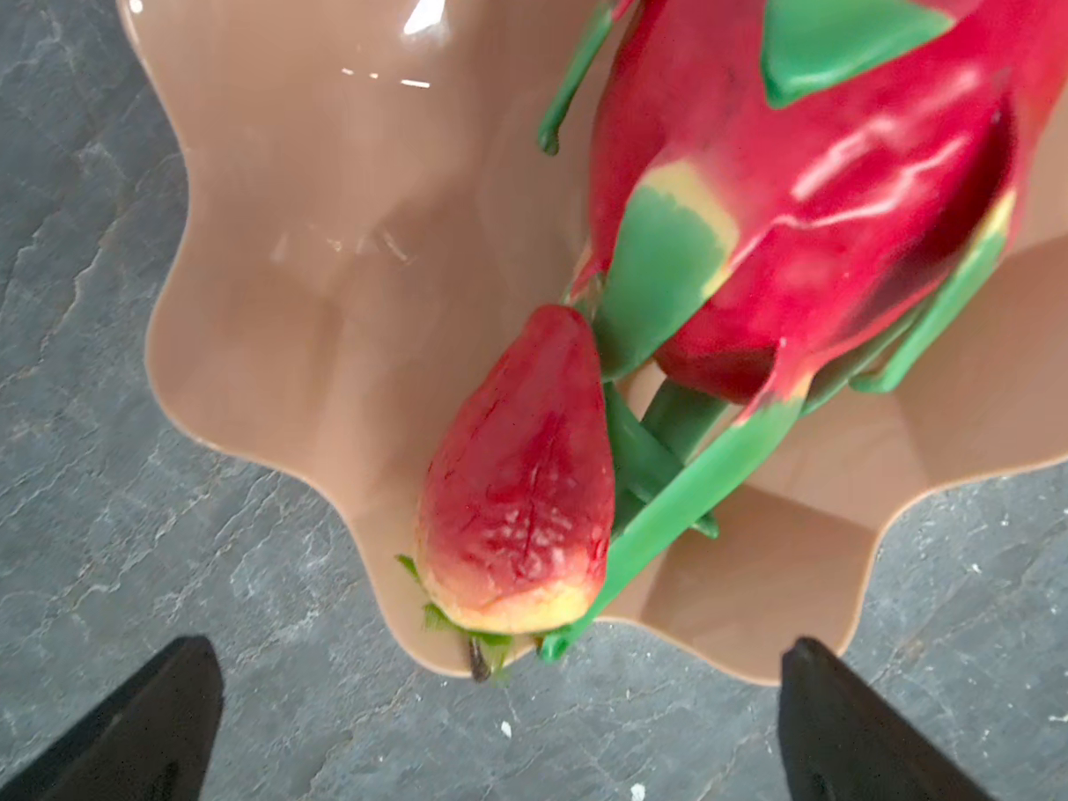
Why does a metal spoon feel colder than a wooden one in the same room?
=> Metal conducts heat away from your hand faster than wood does, so it feels colder at the same temperature.
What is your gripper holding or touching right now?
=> Nothing.
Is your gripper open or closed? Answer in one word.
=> Open
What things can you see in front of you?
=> I can see a dragon fruit and a smaller red fruit in a tan wavy-edged dish on a grey stone-like surface.
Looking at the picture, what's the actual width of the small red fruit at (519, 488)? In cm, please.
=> 4.2 centimetres.
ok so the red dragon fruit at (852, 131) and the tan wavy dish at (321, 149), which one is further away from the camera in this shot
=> The tan wavy dish.
